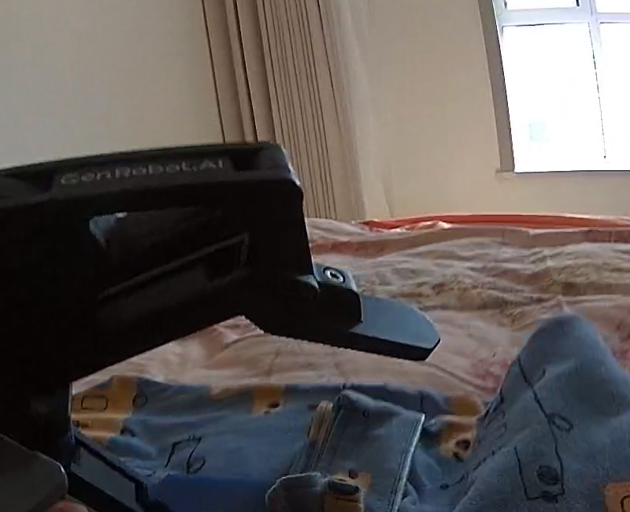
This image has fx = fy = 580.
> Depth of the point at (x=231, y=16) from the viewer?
Close to 292 cm.
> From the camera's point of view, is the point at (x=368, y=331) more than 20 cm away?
no
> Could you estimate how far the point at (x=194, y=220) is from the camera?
Roughly 12 cm.
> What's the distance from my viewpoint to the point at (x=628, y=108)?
305 cm or so.
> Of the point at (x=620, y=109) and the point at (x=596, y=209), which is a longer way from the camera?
The point at (x=620, y=109) is the farther one.
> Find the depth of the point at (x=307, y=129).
I'd estimate 287 cm.
